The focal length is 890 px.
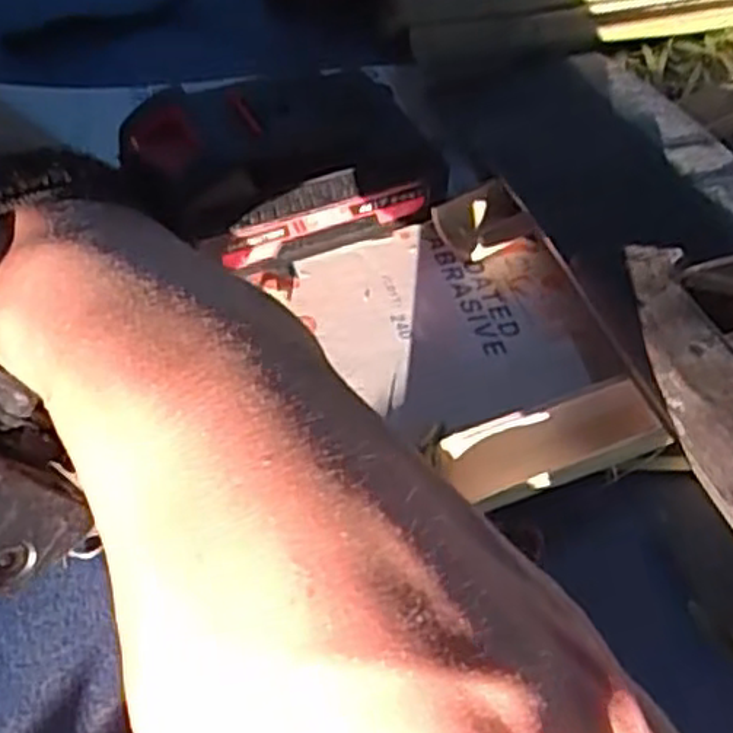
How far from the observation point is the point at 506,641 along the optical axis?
0.144 metres

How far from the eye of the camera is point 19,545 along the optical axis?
0.668 feet

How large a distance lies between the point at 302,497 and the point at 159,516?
2.4 centimetres

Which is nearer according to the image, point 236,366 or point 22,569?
point 236,366

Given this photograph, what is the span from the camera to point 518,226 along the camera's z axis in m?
0.347

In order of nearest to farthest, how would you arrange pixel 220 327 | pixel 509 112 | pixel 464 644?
pixel 464 644 < pixel 220 327 < pixel 509 112

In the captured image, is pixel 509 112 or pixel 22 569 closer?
pixel 22 569

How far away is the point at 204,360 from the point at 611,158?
10.35 inches

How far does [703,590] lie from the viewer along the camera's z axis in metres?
0.260

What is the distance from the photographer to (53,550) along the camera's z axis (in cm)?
21.2

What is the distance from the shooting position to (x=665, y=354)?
10.11 inches

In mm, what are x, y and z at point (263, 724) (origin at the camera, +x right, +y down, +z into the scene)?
(-17, 58, 145)

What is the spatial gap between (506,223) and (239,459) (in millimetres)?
223

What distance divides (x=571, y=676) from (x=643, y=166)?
257mm

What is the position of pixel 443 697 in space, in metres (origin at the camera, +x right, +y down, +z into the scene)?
(0.012, 0.050, 0.134)

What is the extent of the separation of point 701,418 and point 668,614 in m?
0.060

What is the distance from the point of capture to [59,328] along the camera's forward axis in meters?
0.165

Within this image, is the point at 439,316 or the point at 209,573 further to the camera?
the point at 439,316

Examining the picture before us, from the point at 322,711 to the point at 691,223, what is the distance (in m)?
0.247

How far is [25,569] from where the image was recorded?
20.7cm

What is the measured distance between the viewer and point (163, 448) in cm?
15.0

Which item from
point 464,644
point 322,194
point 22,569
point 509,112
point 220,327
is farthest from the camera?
point 509,112

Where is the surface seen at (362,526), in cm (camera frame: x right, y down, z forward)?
(-0.1, 2.7, 14.9)
